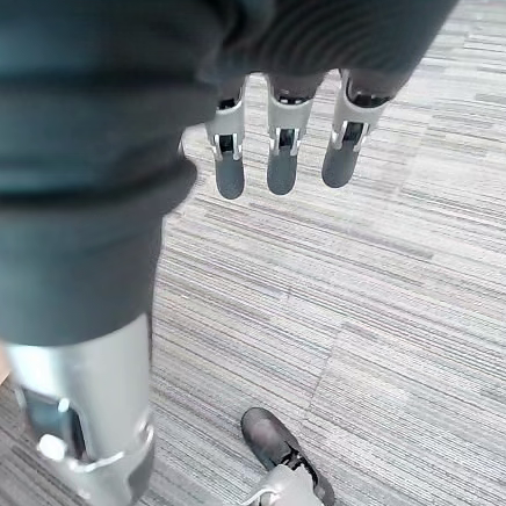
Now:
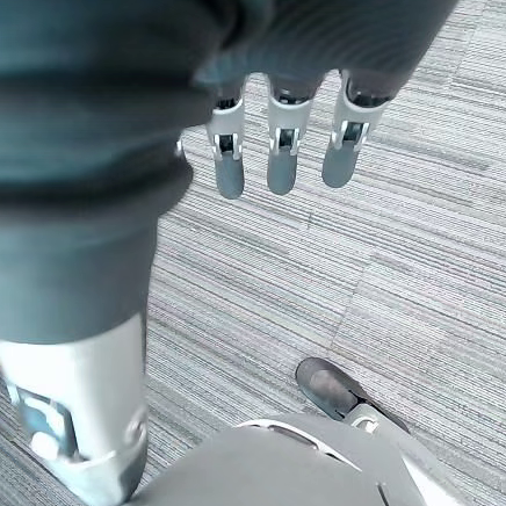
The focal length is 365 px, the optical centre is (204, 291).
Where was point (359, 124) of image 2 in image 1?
on the gripper
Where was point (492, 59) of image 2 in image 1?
[429, 178]
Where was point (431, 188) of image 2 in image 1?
[388, 271]
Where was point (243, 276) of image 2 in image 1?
[228, 340]
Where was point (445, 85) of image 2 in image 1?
[394, 194]
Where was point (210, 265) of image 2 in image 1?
[198, 329]
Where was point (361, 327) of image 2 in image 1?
[336, 389]
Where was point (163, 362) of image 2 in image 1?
hidden
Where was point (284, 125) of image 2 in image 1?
on the gripper
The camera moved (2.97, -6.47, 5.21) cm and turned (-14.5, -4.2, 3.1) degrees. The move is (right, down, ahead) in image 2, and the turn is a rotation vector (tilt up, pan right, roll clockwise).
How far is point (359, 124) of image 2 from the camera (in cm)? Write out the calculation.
Match in image 1: it moves with the camera, so can't triangulate
Estimated depth ≈ 14.5 cm
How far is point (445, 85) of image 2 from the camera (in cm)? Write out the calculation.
Match in image 1: (394, 194)
Lens distortion: small
With the camera's turn undone = (394, 194) rotated by (14.5, 4.2, -3.1) degrees = (445, 65)
Disparity in y = 65 - 85 = -20 px
Pixels from centre = 65 - 291 = -226 px
Depth = (focal length * move down - pixels from centre * move ahead) / disparity = (365 * (-6.47) - (-226) * 5.21) / (-20) = (-2361.55 - (-1177.46)) / (-20) = -1184.09 / (-20) = 59.2 cm
